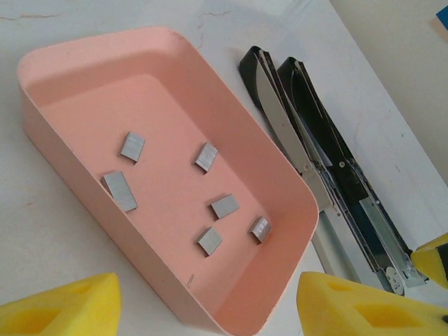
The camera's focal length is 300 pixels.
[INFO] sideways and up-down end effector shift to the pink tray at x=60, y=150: 2.8 in left, then 0.8 in up
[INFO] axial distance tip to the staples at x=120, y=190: 3.5 in
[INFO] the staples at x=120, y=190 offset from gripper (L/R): 2.1 in left
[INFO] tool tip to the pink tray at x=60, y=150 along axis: 2.6 in
